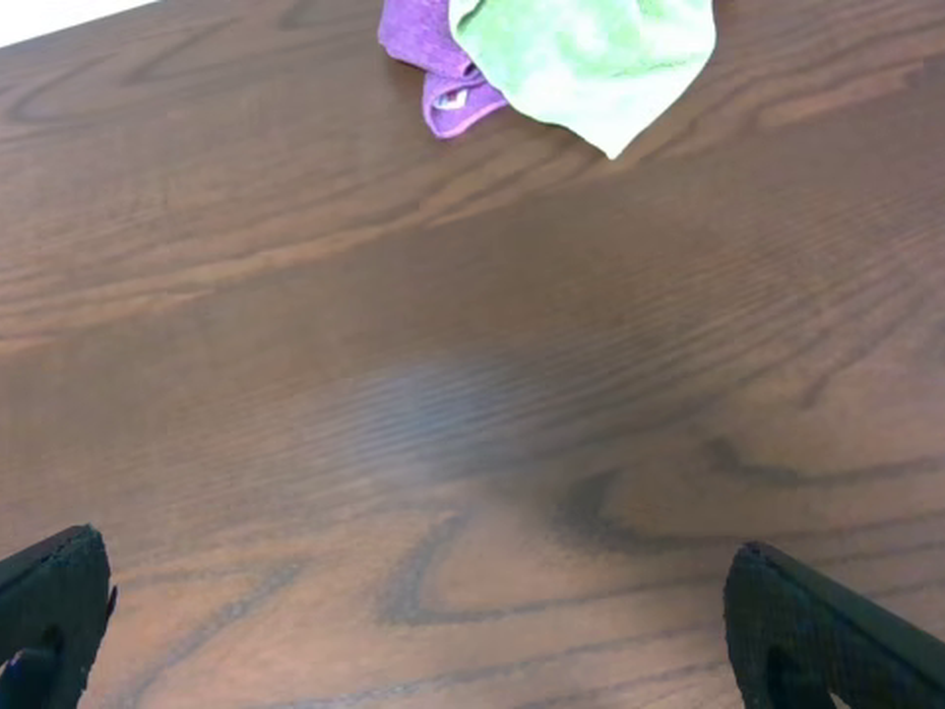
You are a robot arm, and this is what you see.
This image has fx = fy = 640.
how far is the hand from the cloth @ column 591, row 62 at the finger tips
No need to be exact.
16 inches
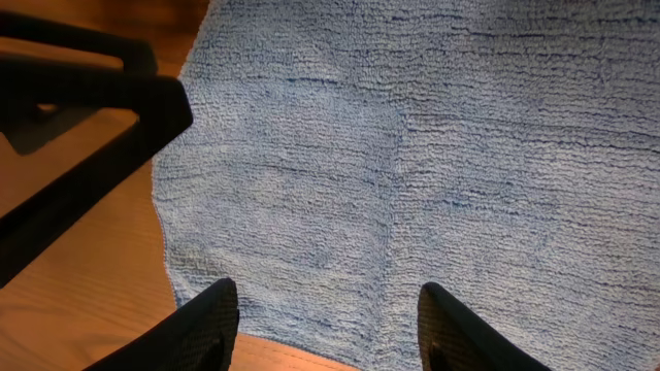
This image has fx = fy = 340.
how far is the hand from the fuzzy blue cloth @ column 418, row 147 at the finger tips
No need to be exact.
4 inches
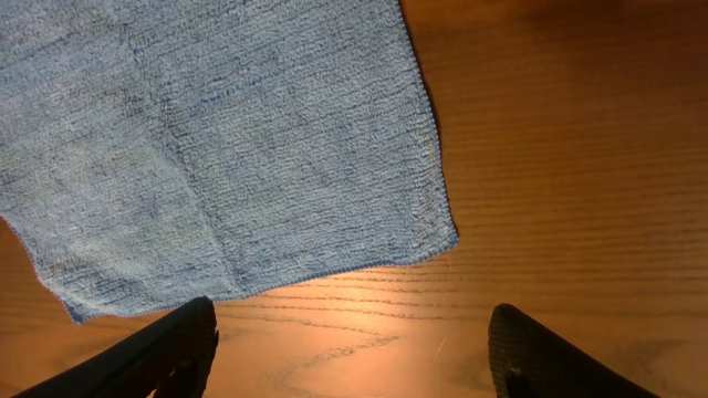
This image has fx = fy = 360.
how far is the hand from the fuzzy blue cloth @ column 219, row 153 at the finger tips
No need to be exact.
6 inches
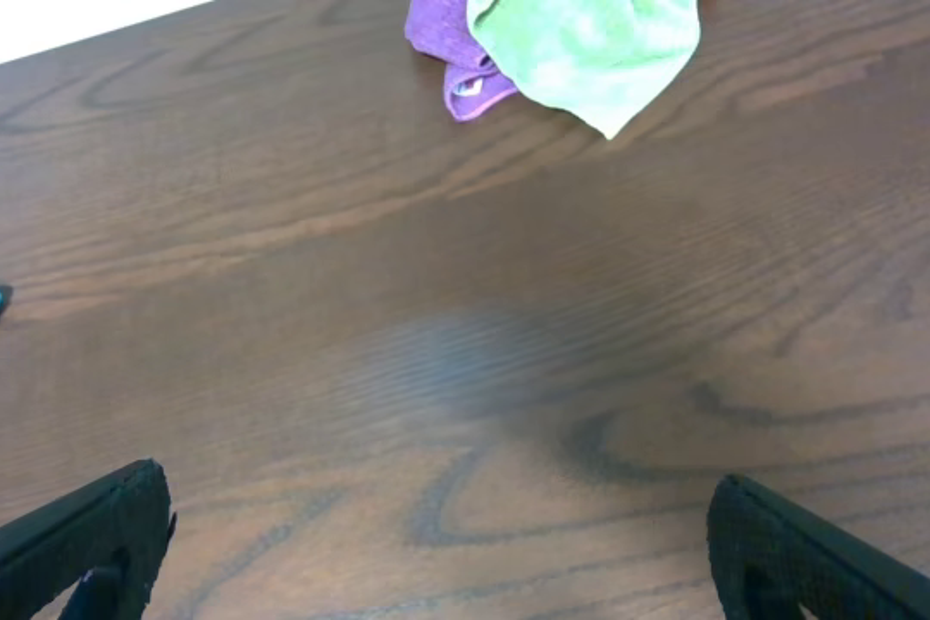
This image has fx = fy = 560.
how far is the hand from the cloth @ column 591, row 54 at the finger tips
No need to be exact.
16 inches
